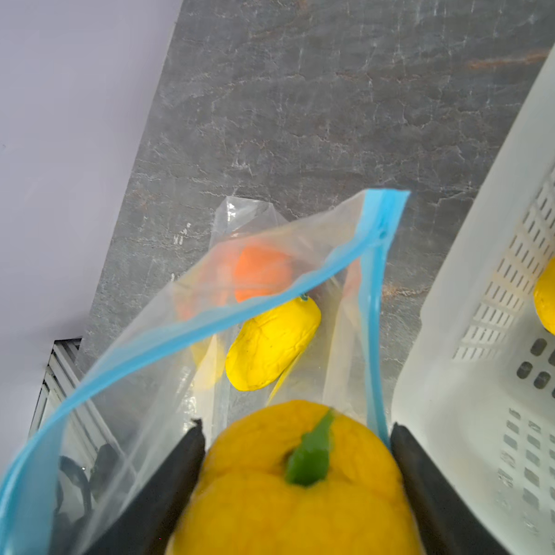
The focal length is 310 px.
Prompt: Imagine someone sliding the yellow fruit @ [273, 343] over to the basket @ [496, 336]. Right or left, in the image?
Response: right

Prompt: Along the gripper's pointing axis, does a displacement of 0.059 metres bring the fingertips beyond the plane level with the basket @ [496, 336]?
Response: no

